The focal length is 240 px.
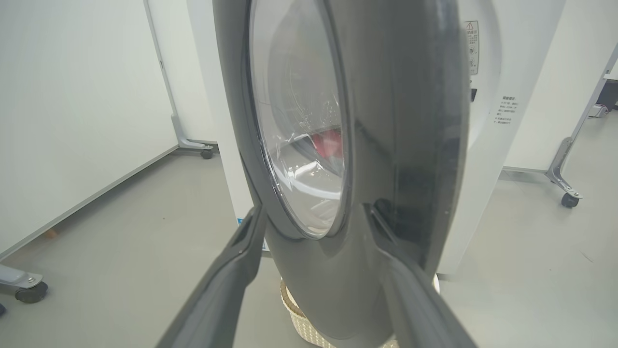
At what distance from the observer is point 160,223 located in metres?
0.733

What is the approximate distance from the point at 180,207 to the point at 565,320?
3.420 ft

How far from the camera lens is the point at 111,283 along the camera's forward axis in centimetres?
54.7

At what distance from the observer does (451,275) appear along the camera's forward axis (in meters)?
0.559

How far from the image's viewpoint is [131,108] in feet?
2.843

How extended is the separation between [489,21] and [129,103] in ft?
3.463

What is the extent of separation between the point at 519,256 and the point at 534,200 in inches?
13.64

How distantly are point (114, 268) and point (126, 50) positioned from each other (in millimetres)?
721

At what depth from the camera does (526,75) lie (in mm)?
316

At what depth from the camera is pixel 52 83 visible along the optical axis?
2.059 feet

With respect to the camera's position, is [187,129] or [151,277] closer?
[151,277]

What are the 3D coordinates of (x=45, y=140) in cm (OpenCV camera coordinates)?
(-74.7, -8.5, 63.6)

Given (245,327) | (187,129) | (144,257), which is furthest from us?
(187,129)

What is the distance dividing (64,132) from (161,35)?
19.51 inches

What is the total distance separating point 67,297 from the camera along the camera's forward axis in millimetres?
507

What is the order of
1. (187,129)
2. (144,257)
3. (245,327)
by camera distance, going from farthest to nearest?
(187,129) > (144,257) > (245,327)

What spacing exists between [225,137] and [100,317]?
18.12 inches

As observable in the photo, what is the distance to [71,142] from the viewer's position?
0.704 m

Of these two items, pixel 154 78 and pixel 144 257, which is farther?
pixel 154 78

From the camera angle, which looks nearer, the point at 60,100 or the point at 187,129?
the point at 60,100

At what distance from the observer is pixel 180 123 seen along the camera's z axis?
1118 mm

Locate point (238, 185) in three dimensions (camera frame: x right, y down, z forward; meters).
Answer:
(-0.152, 0.035, 0.517)

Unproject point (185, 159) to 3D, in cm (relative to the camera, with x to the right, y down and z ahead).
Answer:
(-58.5, -4.8, 112.6)
